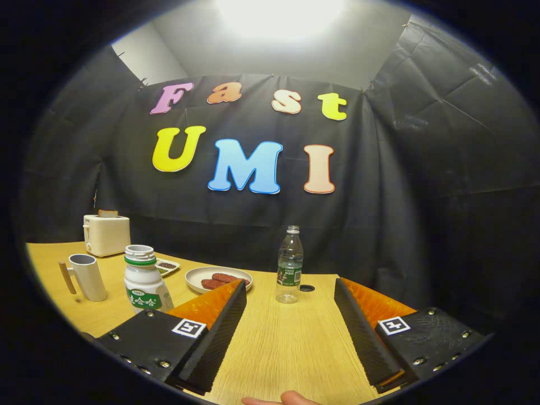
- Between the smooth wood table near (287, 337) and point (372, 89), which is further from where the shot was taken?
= point (372, 89)
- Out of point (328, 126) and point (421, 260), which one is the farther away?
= point (328, 126)
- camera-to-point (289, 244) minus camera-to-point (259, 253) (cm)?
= -43.2
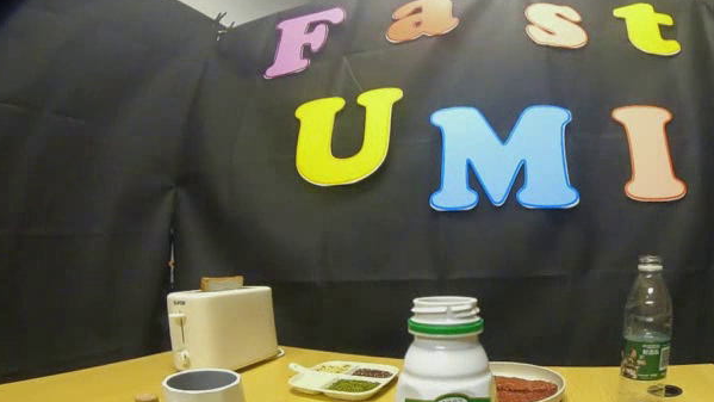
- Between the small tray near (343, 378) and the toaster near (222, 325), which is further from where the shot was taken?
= toaster
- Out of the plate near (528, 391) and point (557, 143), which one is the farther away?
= point (557, 143)
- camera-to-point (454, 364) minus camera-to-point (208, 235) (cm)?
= -114.1
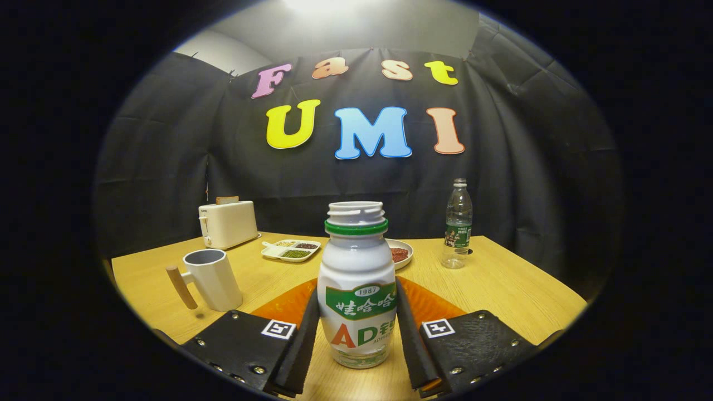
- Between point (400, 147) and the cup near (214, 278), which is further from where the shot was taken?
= point (400, 147)
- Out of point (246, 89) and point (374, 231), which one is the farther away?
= point (246, 89)
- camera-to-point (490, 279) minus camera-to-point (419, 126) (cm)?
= -50.3
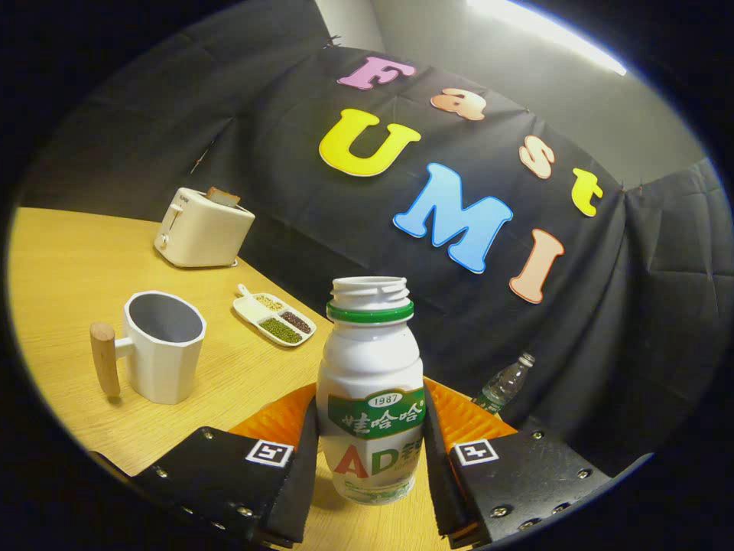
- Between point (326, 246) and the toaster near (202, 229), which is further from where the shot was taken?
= point (326, 246)
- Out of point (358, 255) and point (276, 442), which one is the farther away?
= point (358, 255)
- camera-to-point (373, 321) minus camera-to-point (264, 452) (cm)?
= 3.9
